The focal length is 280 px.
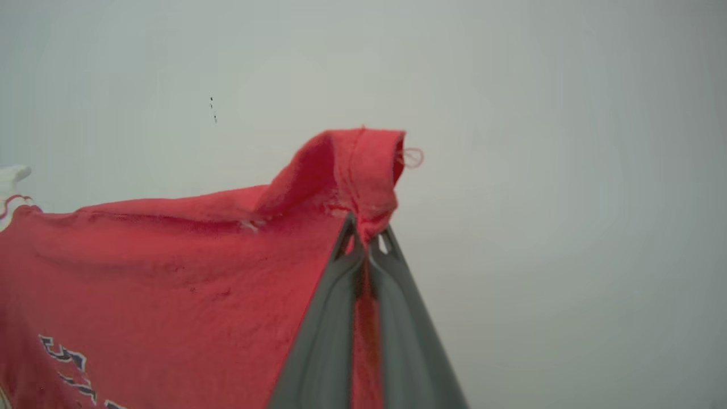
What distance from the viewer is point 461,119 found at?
0.318 meters

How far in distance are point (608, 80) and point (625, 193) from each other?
0.388ft

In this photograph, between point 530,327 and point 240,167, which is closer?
point 530,327

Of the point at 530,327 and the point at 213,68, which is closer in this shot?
the point at 530,327

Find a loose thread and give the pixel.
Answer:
(414, 157)

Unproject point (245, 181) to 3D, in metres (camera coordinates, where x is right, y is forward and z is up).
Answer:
(-0.170, 0.404, 0.029)

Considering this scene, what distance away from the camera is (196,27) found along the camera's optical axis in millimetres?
394

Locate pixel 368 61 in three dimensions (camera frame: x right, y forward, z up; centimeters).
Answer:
(0.8, 33.9, 17.2)

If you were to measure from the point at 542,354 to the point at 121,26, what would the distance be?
78.6 centimetres

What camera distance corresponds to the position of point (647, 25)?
0.846 feet

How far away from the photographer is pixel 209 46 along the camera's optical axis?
39.1cm

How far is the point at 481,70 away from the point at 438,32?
6.6cm

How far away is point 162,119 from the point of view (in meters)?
0.434

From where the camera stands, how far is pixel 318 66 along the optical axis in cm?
35.6

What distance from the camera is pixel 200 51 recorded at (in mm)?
396

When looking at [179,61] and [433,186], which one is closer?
[433,186]

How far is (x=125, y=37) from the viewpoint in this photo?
434mm

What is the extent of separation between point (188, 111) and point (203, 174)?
9.8 centimetres
